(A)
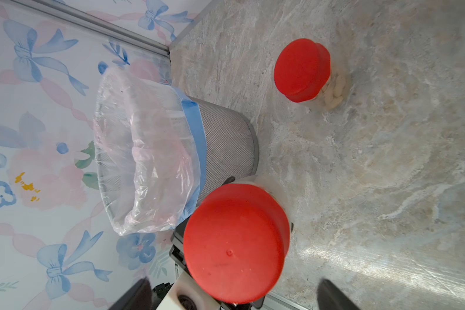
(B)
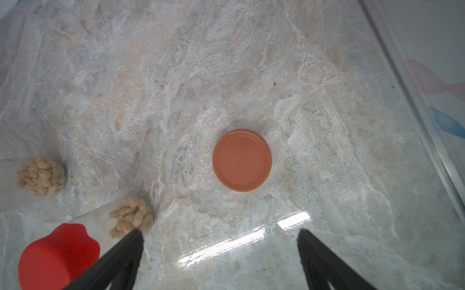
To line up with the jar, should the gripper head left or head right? left
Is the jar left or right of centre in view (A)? right
